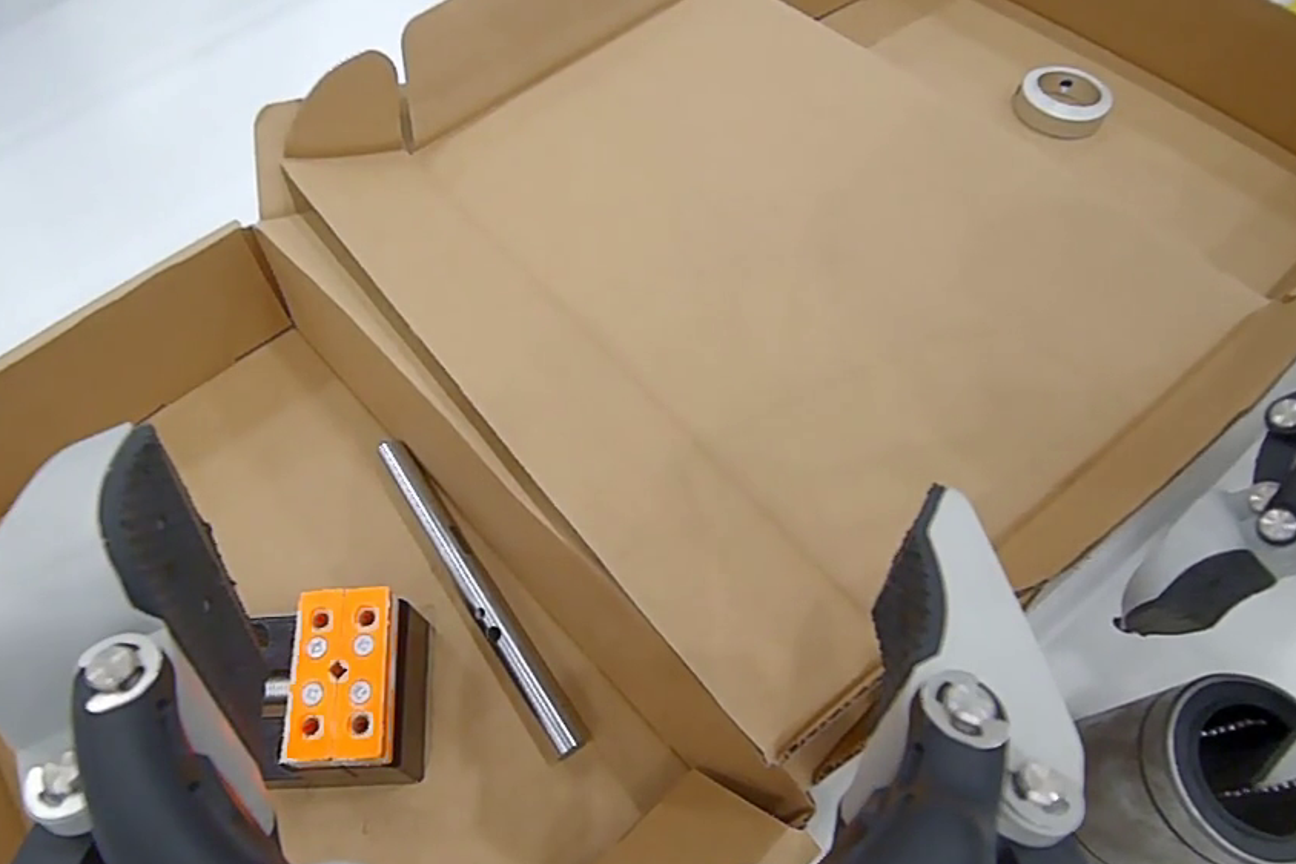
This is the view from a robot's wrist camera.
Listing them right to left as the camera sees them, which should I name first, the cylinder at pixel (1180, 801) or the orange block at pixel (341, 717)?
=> The cylinder.
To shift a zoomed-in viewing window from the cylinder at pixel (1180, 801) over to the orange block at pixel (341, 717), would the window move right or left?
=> Left.
